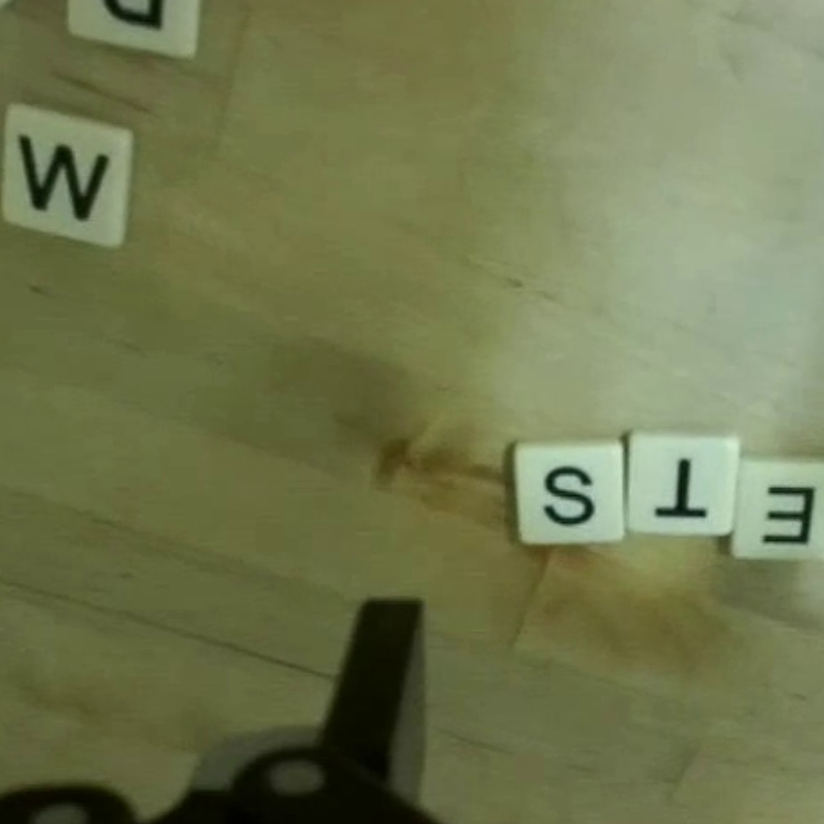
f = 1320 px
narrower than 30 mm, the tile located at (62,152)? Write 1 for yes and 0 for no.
1

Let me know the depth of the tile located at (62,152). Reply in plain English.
From where the picture was taken, the tile located at (62,152) is about 8.0 in away.

